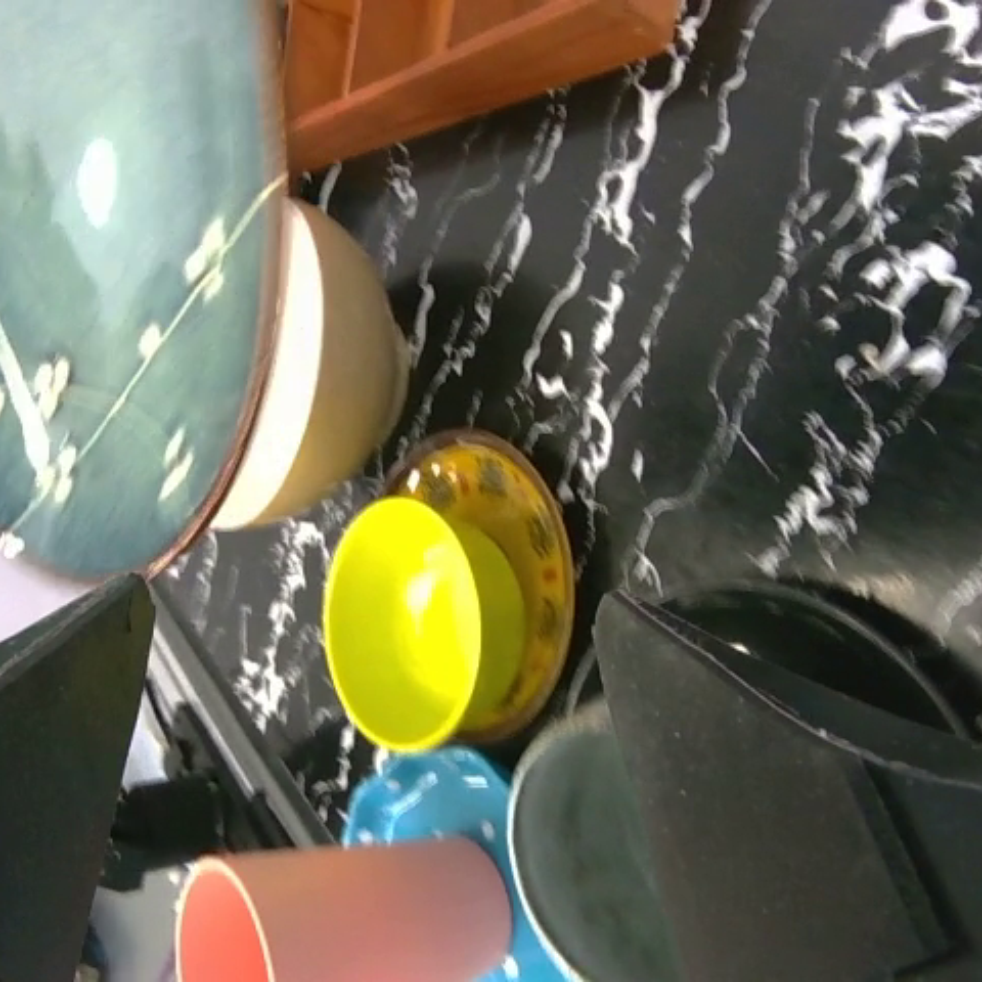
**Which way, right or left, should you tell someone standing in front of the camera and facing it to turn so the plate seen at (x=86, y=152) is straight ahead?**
Right

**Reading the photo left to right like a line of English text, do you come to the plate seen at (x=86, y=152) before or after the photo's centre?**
Before

